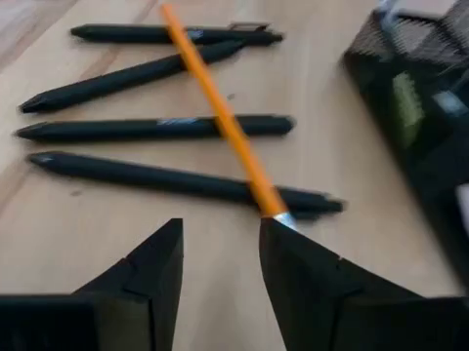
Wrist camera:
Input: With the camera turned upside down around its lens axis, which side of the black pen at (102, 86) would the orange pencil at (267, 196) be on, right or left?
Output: left
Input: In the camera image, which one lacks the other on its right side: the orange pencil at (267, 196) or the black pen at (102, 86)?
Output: the orange pencil
